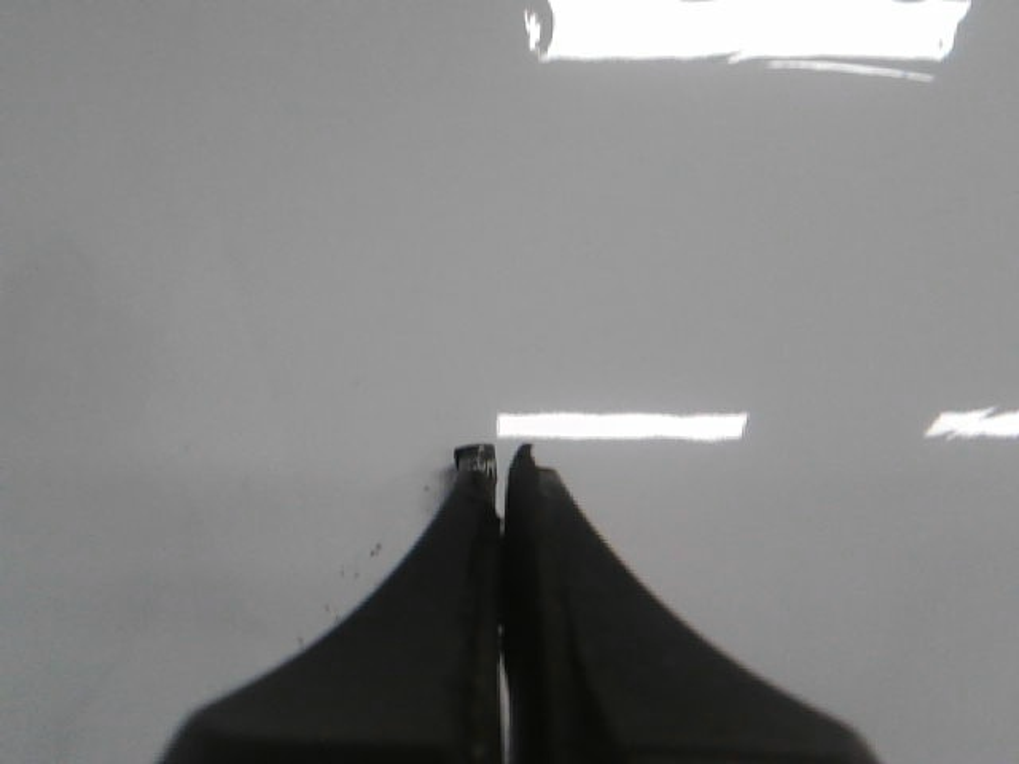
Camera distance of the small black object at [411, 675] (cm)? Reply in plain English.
I'd say 6.5 cm.
